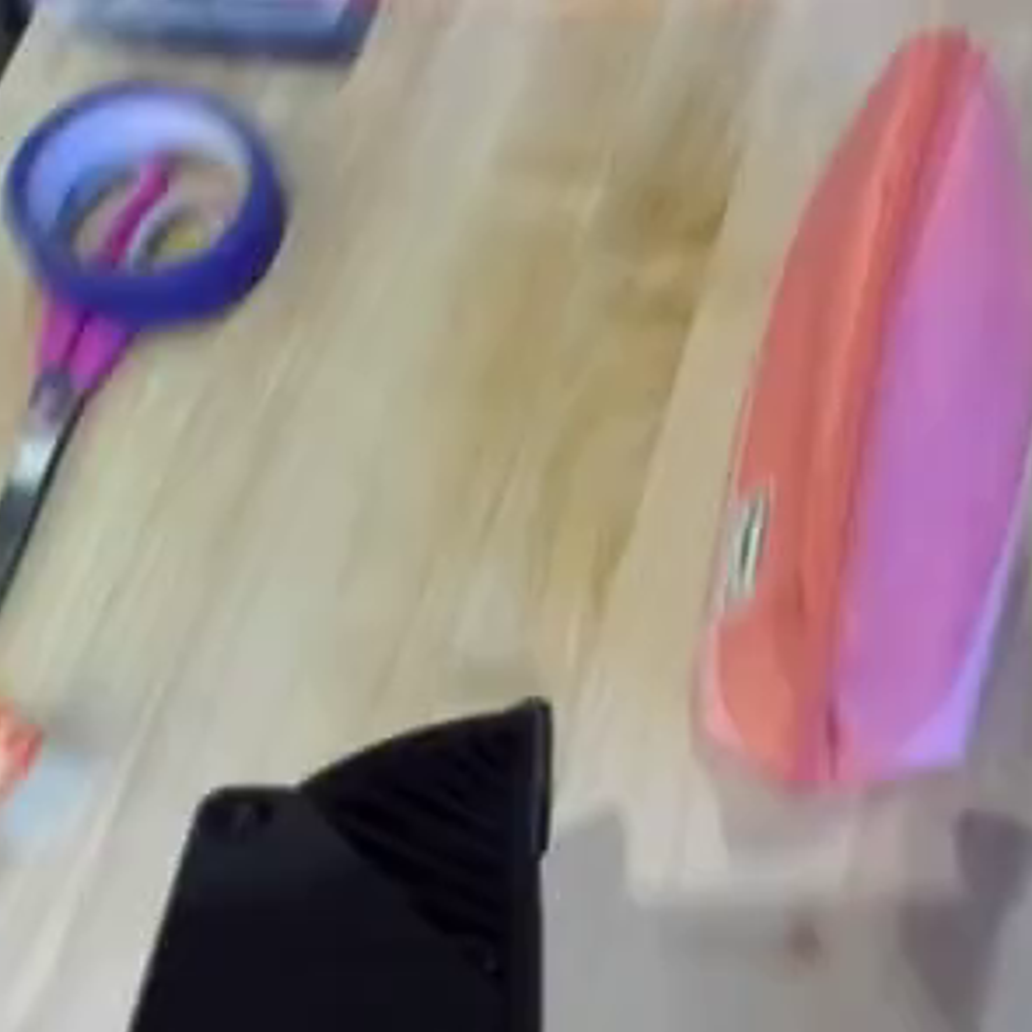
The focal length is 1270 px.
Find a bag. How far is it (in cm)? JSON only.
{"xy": [879, 418], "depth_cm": 32.2}
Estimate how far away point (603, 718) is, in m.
0.398
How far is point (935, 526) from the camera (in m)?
0.326
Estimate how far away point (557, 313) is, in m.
0.452
